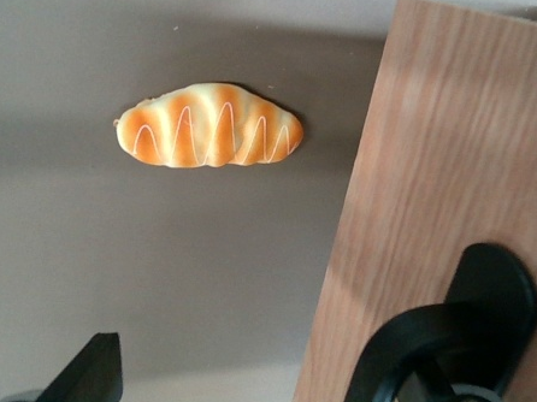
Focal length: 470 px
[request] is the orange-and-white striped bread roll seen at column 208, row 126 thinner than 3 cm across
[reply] No
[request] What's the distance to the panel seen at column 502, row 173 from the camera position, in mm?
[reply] Estimated at 138 mm.
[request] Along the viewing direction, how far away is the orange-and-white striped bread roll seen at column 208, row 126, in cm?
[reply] The depth is 32.3 cm.
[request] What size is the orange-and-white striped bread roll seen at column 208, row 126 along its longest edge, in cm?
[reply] About 13.4 cm.
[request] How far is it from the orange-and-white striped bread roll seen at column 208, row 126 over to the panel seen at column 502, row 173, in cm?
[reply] 22.2 cm or so.
